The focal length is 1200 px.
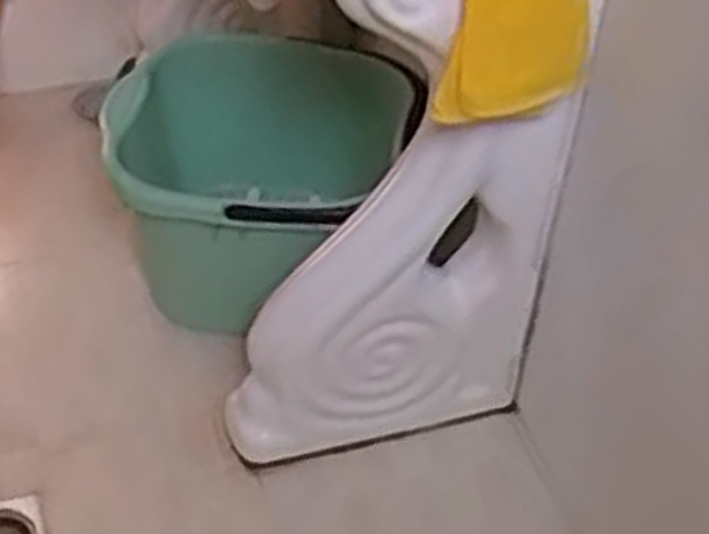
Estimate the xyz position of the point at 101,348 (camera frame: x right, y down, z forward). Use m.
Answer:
(-0.294, 0.095, 1.387)

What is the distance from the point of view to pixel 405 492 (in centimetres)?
129.4

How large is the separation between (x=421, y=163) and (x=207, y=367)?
44.0 centimetres

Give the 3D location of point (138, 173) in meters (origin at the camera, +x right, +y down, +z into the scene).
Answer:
(-0.238, -0.104, 1.323)

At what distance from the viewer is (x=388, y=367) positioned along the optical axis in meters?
1.269

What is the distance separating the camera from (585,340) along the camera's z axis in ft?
3.956

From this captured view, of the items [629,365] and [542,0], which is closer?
[542,0]

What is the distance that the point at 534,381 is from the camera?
1291 millimetres

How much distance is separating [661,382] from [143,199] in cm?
57.4

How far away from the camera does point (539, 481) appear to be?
1307 millimetres

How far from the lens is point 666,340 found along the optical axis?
1.100 meters

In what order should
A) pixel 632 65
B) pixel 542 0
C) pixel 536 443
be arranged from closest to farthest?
pixel 542 0 → pixel 632 65 → pixel 536 443

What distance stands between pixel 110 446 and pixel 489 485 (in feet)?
1.367

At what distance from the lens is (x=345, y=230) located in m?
1.177

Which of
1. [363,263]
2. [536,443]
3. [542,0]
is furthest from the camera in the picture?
[536,443]

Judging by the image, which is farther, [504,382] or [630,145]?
[504,382]

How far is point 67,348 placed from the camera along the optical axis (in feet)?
4.500

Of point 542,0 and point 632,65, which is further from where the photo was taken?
point 632,65

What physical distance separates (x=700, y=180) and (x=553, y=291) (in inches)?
9.60

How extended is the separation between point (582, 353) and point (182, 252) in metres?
0.449

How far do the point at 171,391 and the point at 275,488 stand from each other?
17.7 centimetres

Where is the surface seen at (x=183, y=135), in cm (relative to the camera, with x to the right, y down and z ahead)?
(-22.9, -17.6, 161.1)

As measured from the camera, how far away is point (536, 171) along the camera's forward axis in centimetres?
114.7
